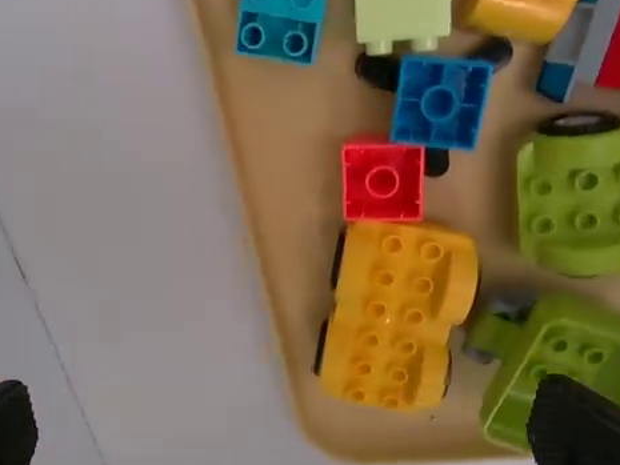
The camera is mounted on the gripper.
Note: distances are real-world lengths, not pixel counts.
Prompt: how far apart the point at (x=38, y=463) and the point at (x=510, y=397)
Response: It's about 9.7 inches.

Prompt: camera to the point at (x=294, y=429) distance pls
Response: I'd say 12.0 inches.

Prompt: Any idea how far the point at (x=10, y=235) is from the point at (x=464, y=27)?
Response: Best guess: 9.8 inches.

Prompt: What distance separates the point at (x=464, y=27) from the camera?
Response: I'd estimate 8.0 inches.

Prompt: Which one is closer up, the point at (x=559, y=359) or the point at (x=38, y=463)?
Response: The point at (x=559, y=359) is the nearer one.

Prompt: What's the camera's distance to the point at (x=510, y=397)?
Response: Looks like 9.2 inches.

